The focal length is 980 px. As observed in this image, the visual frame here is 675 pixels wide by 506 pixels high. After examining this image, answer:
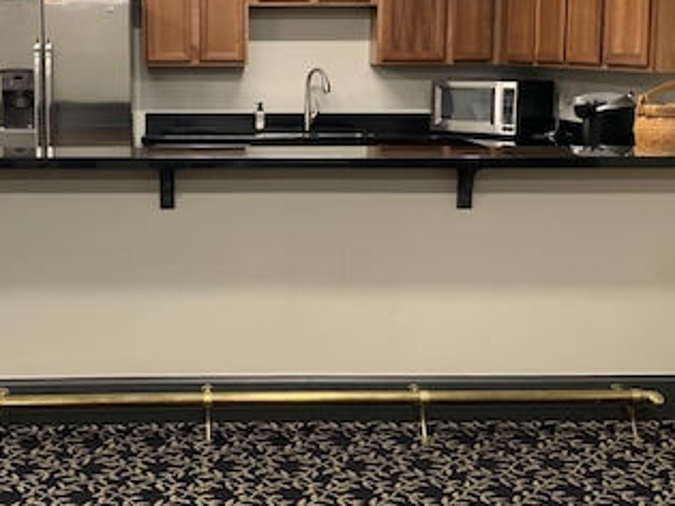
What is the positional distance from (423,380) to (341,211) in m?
0.74

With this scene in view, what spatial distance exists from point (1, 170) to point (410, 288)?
1.63 meters

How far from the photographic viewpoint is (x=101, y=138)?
6004mm

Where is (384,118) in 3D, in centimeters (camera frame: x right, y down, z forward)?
(33, -95, 701)

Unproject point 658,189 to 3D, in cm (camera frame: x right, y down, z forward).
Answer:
(122, -25, 395)

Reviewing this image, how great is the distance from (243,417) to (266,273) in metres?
0.56

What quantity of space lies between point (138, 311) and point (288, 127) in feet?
11.1

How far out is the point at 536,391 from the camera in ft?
12.9

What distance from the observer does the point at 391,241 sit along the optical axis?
3.86 meters

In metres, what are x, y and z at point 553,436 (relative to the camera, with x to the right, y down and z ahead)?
(0.79, 0.67, 3.84)

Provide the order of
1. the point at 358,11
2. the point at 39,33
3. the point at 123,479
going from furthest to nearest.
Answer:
the point at 358,11 > the point at 39,33 > the point at 123,479

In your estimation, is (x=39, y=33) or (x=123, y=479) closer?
(x=123, y=479)

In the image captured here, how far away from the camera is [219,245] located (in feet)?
12.3

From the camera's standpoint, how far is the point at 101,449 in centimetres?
352

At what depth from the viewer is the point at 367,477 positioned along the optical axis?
3395mm

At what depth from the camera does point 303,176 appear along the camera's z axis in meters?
3.76

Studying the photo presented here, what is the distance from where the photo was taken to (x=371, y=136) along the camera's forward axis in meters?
6.83

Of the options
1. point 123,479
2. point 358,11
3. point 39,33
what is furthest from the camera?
point 358,11

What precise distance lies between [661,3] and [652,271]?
50.8 inches

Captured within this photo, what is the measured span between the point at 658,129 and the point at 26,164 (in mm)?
2481

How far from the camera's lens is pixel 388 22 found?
657cm

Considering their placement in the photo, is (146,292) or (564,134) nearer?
(146,292)
